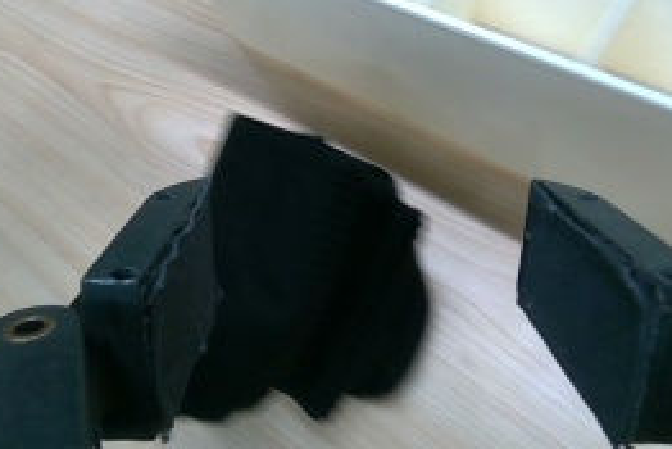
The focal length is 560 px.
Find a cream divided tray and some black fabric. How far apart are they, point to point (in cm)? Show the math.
Cream divided tray: at (498, 52), depth: about 15.0 cm
Black fabric: at (319, 329), depth: about 17.8 cm
Offset in the image plane: about 9.5 cm
Depth offset = 17.8 - 15.0 = 2.8 cm
Total distance = sqrt(offset in the image plane^2 + depth offset^2) = sqrt(9.5^2 + 2.8^2) = 9.9 cm
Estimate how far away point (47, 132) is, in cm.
27.6
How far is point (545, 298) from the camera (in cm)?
9.2
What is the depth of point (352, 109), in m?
0.241
